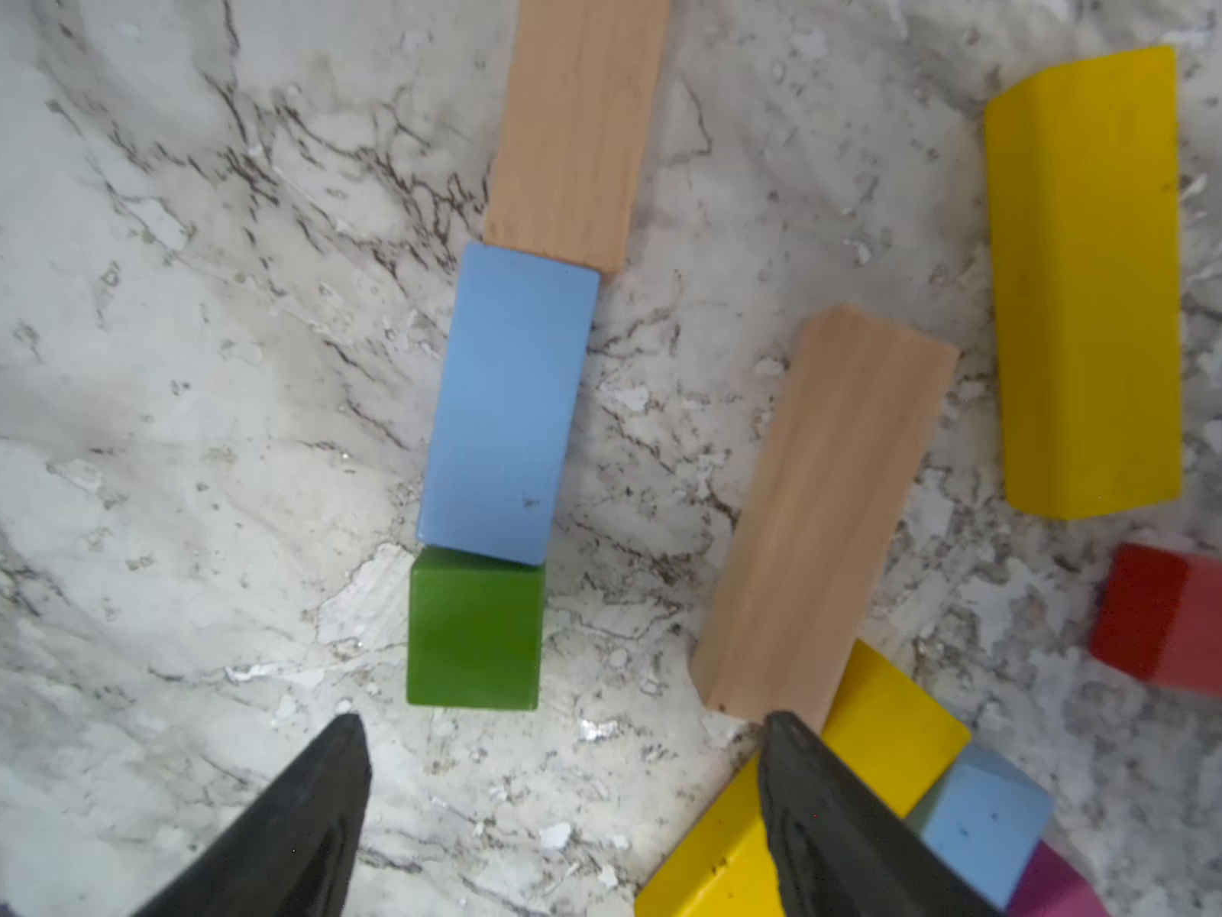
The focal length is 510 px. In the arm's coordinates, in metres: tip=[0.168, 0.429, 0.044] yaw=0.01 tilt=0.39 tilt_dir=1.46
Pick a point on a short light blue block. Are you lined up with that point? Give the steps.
Short light blue block: at (524, 297)
Spot straight below the gripper: (548, 686)
Gap right in the image ≈ -0.006 m
Gap up in the image ≈ 0.080 m
Image right, in the arm's axes = (cos(yaw), sin(yaw)) = (cos(0.01), sin(0.01)) = (1.000, 0.010)
Image up, in the arm's axes = (-sin(yaw), cos(yaw)) = (-0.010, 1.000)
Move = gap right * image right + gap up * image up = -0.006 * (1.000, 0.010) + 0.080 * (-0.010, 1.000) = (-0.007, 0.080) m
Target = tip + move = (0.168, 0.429) + (-0.007, 0.080) = (0.161, 0.509) m
Length of the move = sqrt((-0.007)^2 + 0.080^2) = 0.080 m
Lined up (within 0.02 m)? 0.080 >= 0.02, so no
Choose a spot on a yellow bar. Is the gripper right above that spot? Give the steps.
Yellow bar: at (1084, 128)
Spot straight below the gripper: (548, 686)
Gap right in the image ≈ 0.110 m
Gap up in the image ≈ 0.114 m
Image right, in the arm's axes = (cos(yaw), sin(yaw)) = (cos(0.01), sin(0.01)) = (1.000, 0.010)
Image up, in the arm's axes = (-sin(yaw), cos(yaw)) = (-0.010, 1.000)
Move = gap right * image right + gap up * image up = 0.110 * (1.000, 0.010) + 0.114 * (-0.010, 1.000) = (0.109, 0.115) m
Target = tip + move = (0.168, 0.429) + (0.109, 0.115) = (0.277, 0.544) m
Length of the move = sqrt(0.109^2 + 0.115^2) = 0.158 m
Lined up (within 0.02 m)? 0.158 >= 0.02, so no
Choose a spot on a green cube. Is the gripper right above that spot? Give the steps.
Green cube: at (478, 600)
Spot straight below the gripper: (548, 686)
Gap right in the image ≈ -0.016 m
Gap up in the image ≈ 0.019 m
Image right, in the arm's axes = (cos(yaw), sin(yaw)) = (cos(0.01), sin(0.01)) = (1.000, 0.010)
Image up, in the arm's axes = (-sin(yaw), cos(yaw)) = (-0.010, 1.000)
Move = gap right * image right + gap up * image up = -0.016 * (1.000, 0.010) + 0.019 * (-0.010, 1.000) = (-0.016, 0.019) m
Target = tip + move = (0.168, 0.429) + (-0.016, 0.019) = (0.152, 0.448) m
Length of the move = sqrt((-0.016)^2 + 0.019^2) = 0.025 m
Lined up (within 0.02 m)? 0.025 >= 0.02, so no
